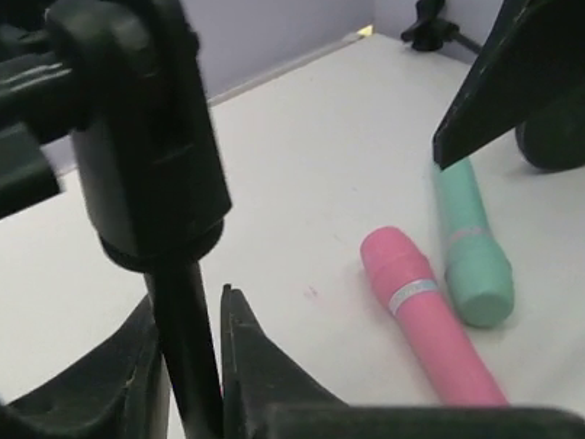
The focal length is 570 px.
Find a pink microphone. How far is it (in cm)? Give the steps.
Position in the image: (401, 276)
Edge pixels: (407, 336), (451, 311)
Size in the image = sqrt((451 - 407)^2 + (336 - 311)^2) = 51 px
Physical size: about 3.3 cm
Depth = focal length * physical size / size in the image = 570 * 3.3 / 51 = 36.9 cm
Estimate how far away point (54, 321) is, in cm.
46.9
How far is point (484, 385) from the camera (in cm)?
33.7
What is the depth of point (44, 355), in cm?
44.5
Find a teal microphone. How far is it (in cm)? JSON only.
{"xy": [478, 272], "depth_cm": 39.4}
